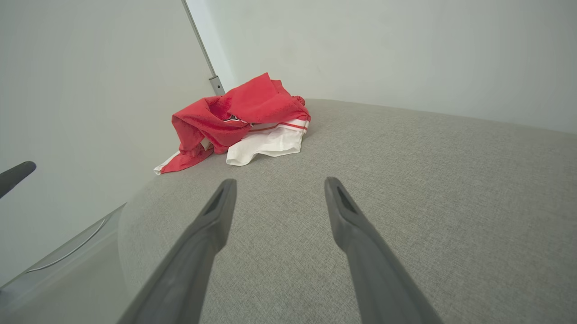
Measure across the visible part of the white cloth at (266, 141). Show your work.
Physical span ≈ 13.0 cm
Opposite edges: (228, 150), (305, 132)
Span in the image = √((305 - 228)² + (150 - 132)²) = 79 px
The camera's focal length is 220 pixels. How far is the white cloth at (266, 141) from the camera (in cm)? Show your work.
Depth = focal length × physical span / span in the image = 220 × 13.0 / 79 = 36.2 cm
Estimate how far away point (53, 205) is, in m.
0.89
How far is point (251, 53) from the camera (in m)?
0.90
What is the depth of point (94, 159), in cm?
90.6
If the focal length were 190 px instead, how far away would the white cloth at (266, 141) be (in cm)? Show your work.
Depth = focal length × physical span / span in the image = 190 × 13.0 / 79 = 31.3 cm
